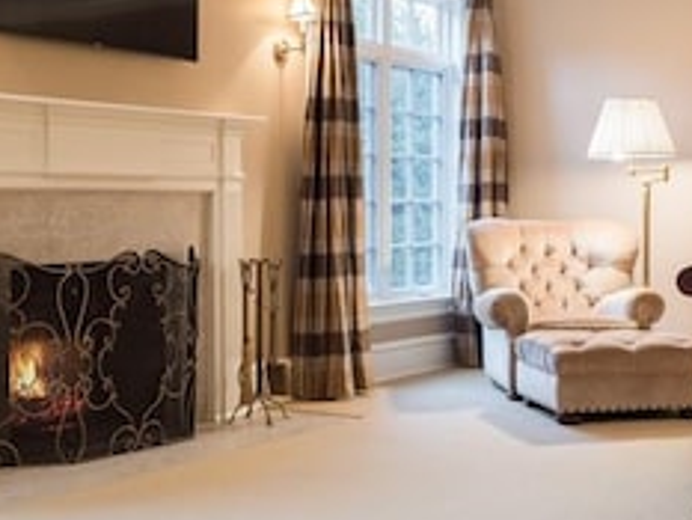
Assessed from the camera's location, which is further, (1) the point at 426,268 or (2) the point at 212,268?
(1) the point at 426,268

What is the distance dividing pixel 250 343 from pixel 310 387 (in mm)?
507

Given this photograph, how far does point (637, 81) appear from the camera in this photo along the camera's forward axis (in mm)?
7697

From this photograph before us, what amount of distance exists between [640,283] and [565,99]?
1.31 m

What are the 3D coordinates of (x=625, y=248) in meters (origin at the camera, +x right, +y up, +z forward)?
(1.55, 0.06, 6.96)

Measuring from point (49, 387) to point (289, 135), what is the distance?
6.63 ft

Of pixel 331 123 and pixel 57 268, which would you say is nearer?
pixel 57 268

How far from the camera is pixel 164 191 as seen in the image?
19.1ft

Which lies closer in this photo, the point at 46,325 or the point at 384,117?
the point at 46,325

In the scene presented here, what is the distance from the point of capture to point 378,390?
6.94 m

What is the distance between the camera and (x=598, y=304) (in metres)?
6.77

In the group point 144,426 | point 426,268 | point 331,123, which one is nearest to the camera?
point 144,426

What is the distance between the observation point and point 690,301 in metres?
7.46

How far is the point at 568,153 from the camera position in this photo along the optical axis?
8.00m

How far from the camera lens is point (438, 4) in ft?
26.2

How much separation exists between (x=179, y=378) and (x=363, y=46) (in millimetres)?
2493

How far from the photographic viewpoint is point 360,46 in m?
7.31

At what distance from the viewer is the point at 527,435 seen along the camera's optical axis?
18.5 feet

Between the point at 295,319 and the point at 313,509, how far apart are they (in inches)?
94.5

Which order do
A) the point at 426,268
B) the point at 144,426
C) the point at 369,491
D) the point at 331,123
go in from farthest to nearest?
1. the point at 426,268
2. the point at 331,123
3. the point at 144,426
4. the point at 369,491

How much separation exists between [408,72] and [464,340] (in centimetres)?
167

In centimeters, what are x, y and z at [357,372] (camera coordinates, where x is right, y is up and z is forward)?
(7, -59, 683)

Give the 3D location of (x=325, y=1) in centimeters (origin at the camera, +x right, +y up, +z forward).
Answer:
(-10, 133, 663)
